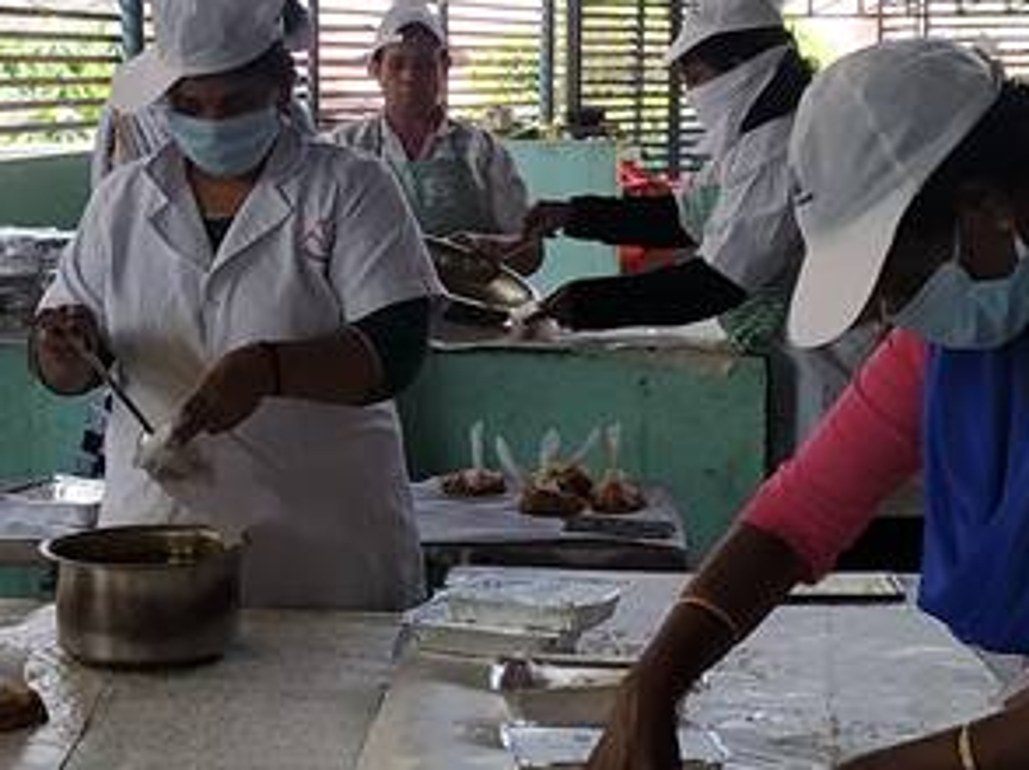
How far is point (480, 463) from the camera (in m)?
2.84
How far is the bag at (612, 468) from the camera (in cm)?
280.8
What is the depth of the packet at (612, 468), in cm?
280.8
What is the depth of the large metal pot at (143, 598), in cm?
212.2
